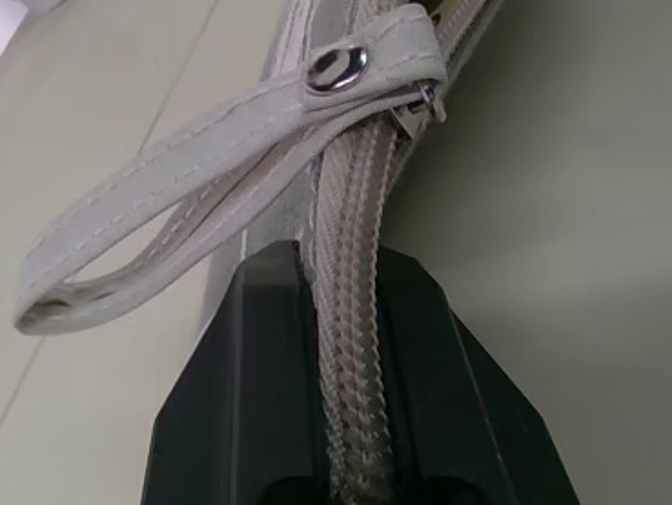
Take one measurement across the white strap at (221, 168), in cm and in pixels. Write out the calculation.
Actual span ≈ 1.4 cm
Endpoints: (189, 125), (256, 216)
Apparent span = √((256 − 189)² + (216 − 125)²) = 113 px
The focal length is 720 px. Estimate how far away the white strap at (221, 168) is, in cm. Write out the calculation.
Distance = focal length × actual span ÷ apparent span = 720 × 1.4 ÷ 113 = 8.9 cm
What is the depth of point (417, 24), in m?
0.08
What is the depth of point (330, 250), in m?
0.07
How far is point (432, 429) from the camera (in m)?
0.06
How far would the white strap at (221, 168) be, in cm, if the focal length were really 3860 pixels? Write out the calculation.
Distance = focal length × actual span ÷ apparent span = 3860 × 1.4 ÷ 113 = 47.8 cm
